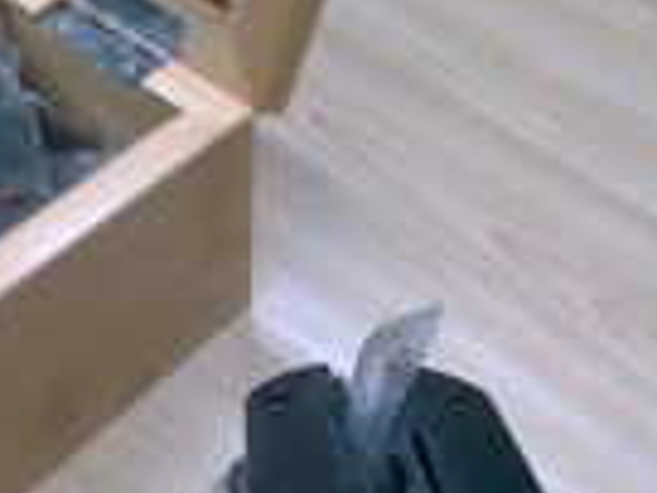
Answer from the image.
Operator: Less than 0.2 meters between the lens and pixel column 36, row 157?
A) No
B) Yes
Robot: A
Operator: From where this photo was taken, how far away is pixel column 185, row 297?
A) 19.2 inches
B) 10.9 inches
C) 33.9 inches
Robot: B
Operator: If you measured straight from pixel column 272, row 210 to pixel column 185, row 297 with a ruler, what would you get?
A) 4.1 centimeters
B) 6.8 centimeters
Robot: B
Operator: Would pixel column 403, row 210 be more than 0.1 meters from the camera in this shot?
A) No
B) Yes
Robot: B
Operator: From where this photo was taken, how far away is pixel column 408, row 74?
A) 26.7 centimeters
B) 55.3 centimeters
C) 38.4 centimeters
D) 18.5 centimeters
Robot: C
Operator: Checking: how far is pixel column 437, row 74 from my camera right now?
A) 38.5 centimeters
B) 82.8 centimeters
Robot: A
